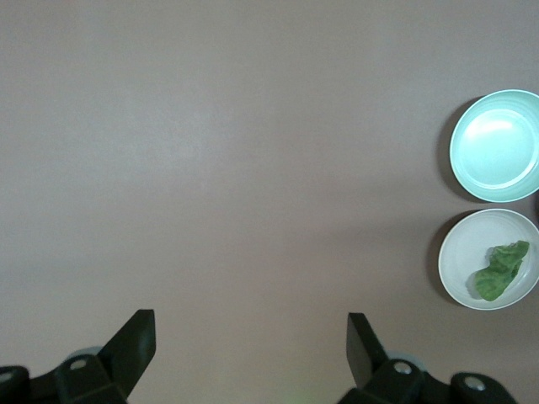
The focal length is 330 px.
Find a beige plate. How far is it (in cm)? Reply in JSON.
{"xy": [459, 262], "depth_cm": 63.1}
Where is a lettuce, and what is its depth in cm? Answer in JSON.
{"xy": [503, 268], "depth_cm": 59.7}
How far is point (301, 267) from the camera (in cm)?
63.9
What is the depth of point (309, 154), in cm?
60.5
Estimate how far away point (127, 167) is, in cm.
61.3
